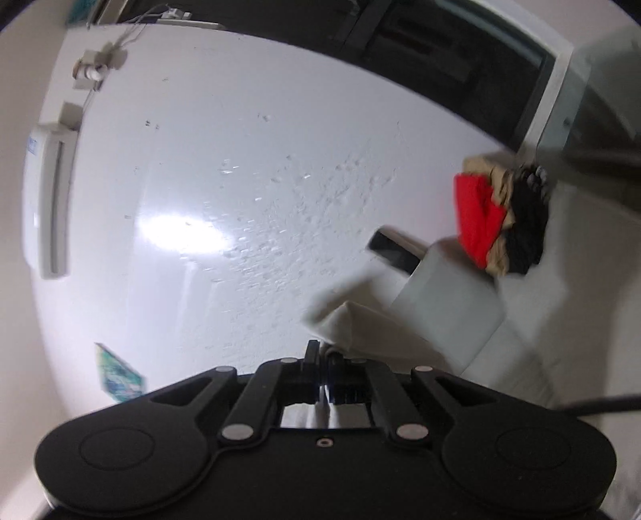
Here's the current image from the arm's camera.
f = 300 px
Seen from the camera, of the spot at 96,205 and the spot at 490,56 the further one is the spot at 96,205.
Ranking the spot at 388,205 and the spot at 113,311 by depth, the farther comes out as the spot at 113,311.
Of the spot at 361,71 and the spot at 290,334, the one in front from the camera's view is the spot at 361,71.
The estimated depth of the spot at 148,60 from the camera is 0.78 m.
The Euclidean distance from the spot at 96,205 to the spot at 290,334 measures 1.10 m.
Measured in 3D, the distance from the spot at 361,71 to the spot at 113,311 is 1.52 m.
